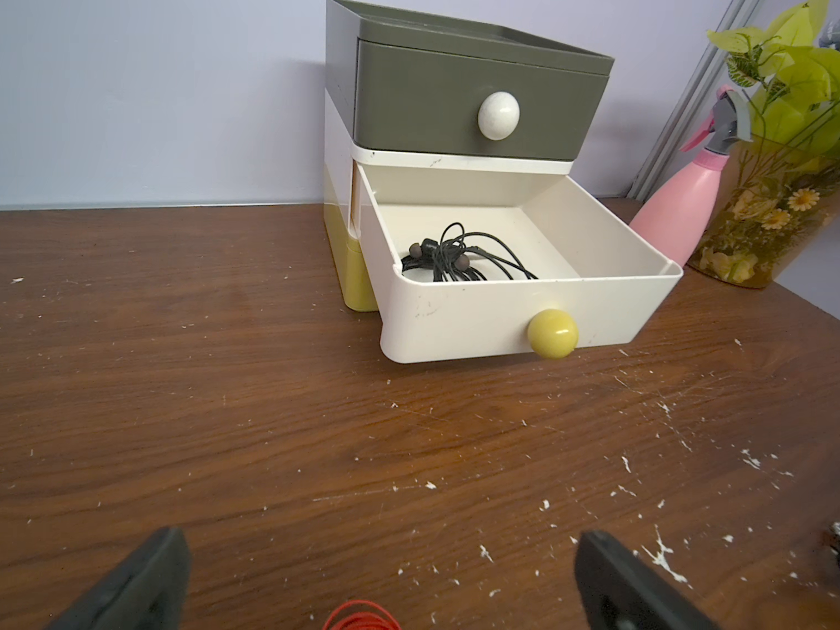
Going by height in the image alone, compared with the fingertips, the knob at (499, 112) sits higher.
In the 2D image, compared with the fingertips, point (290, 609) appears lower.
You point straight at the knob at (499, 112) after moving 7.7 cm right and 9.4 cm up.
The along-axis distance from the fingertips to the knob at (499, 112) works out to 23.8 cm.
